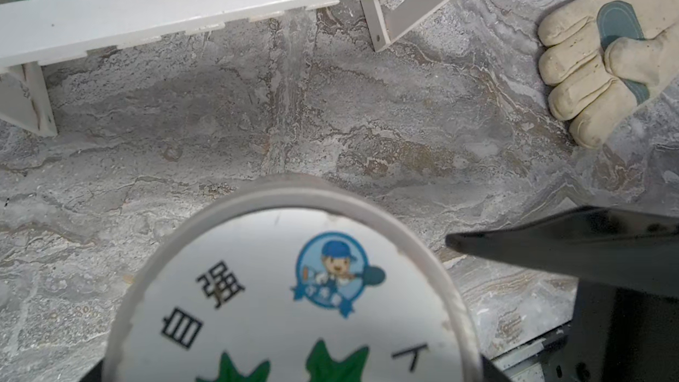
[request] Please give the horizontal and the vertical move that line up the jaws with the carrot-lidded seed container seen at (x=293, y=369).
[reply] 0.000 meters to the left and 0.017 meters up
